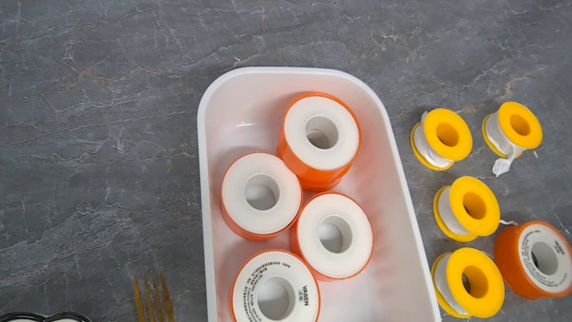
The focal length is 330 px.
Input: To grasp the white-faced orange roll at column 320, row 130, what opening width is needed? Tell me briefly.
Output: The white-faced orange roll at column 320, row 130: about 76 mm.
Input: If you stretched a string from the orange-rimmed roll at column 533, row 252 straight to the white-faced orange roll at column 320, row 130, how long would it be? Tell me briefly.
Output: Roughly 255 mm in a straight line.
